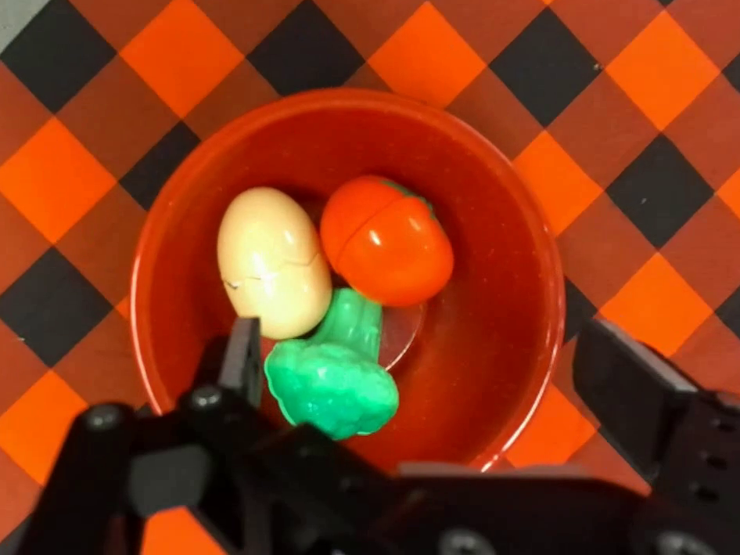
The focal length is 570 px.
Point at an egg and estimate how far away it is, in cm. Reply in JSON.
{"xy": [274, 261], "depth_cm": 22.7}
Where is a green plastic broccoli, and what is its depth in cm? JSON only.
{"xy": [332, 386], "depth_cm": 21.4}
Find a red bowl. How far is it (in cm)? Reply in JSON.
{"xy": [482, 304], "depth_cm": 24.6}
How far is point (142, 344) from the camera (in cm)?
22.4
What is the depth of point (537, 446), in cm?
28.0
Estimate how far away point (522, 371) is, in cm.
22.2
